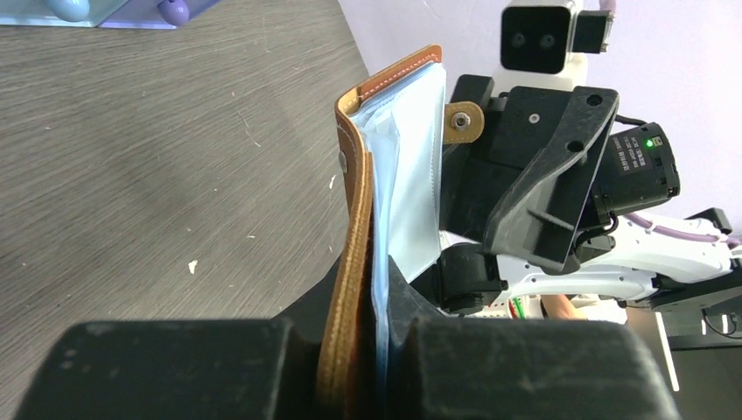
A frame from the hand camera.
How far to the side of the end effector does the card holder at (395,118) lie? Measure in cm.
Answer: 1.1 centimetres right.
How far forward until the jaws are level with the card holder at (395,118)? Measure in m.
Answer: 0.021 metres.
